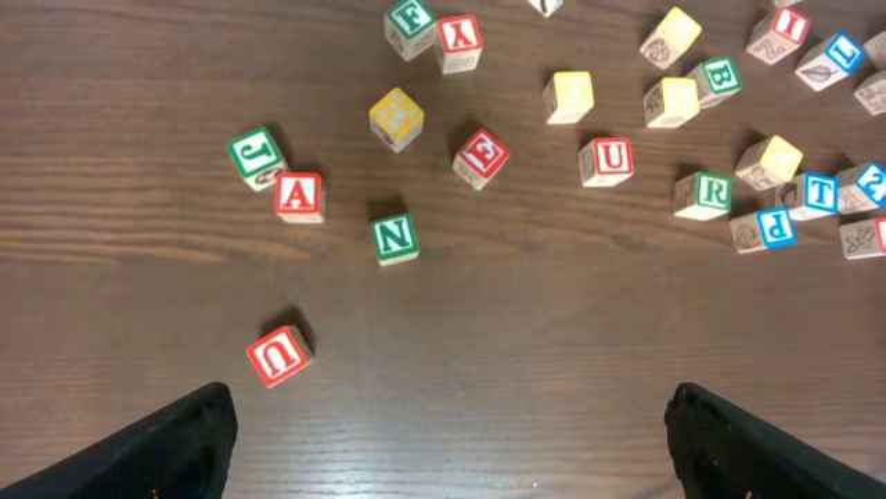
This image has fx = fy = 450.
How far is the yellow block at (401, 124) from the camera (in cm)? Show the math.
Actual span ≈ 3.8 cm
Edges: (378, 102), (415, 138)
Span in the image = √((415 - 378)² + (138 - 102)²) = 52 px
Distance from the camera = focal length × actual span / span in the image = 450 × 3.8 / 52 = 32.9 cm
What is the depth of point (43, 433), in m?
0.30
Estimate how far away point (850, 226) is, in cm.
38.4
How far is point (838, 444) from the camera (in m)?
0.36
